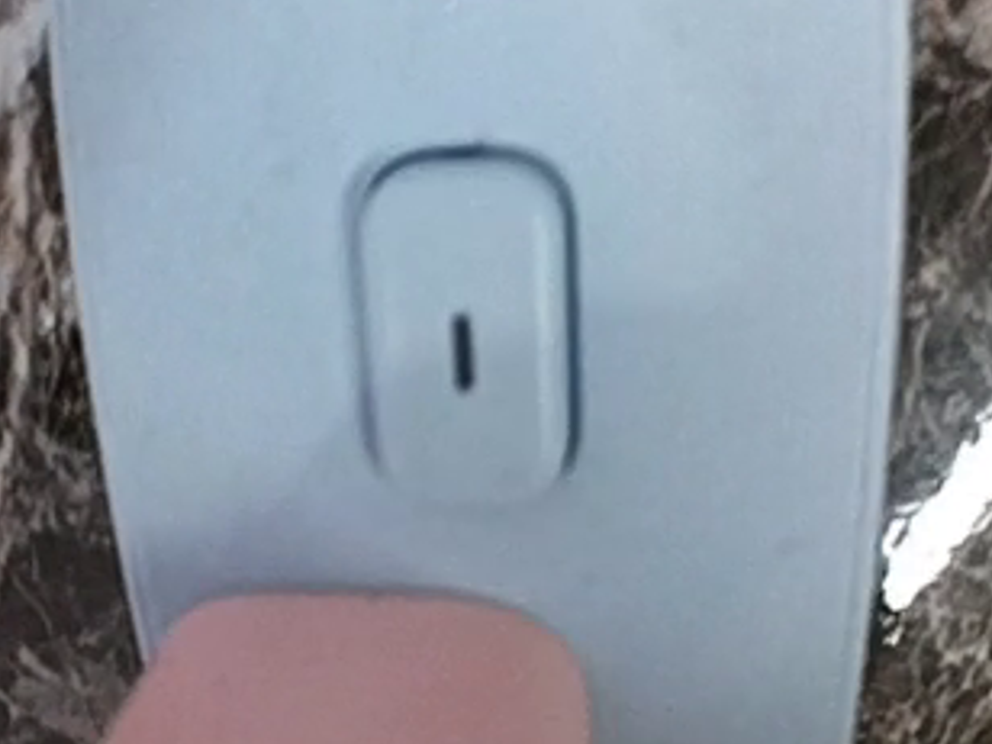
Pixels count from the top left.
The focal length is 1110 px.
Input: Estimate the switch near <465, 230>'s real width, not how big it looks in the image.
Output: 10 mm
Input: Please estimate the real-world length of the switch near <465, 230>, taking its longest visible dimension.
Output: 18 mm
